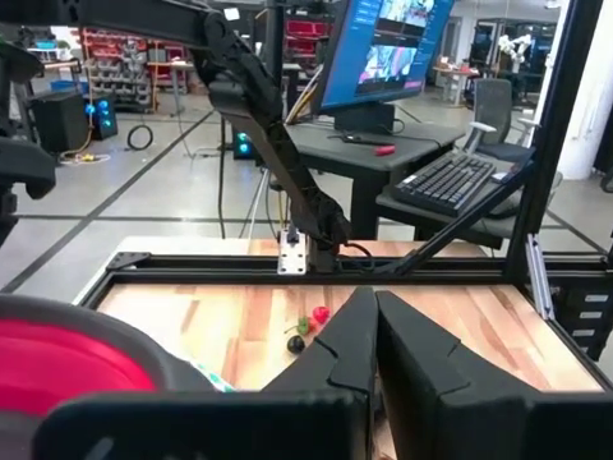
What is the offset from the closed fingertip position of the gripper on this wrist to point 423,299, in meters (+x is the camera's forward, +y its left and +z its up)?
(0.590, -0.183, -0.100)

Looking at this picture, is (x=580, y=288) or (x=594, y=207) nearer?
(x=580, y=288)

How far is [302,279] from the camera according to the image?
73.5 centimetres

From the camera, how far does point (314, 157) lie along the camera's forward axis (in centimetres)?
105.9

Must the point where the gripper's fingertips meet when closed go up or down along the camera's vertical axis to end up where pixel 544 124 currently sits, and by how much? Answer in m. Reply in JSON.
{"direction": "up", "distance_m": 0.189}

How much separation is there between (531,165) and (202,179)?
3.291 metres

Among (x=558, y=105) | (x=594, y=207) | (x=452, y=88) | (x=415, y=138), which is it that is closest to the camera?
(x=558, y=105)

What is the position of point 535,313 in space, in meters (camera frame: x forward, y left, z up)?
(0.666, -0.386, -0.141)

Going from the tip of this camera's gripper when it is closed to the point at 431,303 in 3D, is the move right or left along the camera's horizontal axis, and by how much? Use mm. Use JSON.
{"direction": "right", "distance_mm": 194}

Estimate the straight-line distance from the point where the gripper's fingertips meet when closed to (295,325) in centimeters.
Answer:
54.0

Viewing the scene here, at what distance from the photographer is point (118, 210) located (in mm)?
3087

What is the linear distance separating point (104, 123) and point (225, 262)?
440.2 cm

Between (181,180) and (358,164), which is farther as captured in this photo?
(181,180)

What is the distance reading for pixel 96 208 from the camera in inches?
122.44

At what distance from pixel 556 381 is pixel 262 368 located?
15.56 inches

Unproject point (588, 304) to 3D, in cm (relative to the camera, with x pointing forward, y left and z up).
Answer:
(78.2, -56.4, -15.0)

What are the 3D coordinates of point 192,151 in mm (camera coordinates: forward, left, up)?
(4426, 1186, 821)

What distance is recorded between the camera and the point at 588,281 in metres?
0.758

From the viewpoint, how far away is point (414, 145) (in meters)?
1.206

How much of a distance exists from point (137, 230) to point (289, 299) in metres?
2.391

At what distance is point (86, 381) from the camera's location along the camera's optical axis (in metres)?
0.281

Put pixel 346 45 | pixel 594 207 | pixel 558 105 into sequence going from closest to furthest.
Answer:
pixel 558 105 < pixel 346 45 < pixel 594 207

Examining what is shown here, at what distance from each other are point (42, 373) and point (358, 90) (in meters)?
0.999

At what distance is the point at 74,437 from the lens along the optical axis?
1.46 inches

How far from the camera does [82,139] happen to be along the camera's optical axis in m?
4.237

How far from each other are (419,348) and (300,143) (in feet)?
3.565

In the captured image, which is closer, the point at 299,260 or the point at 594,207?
the point at 299,260
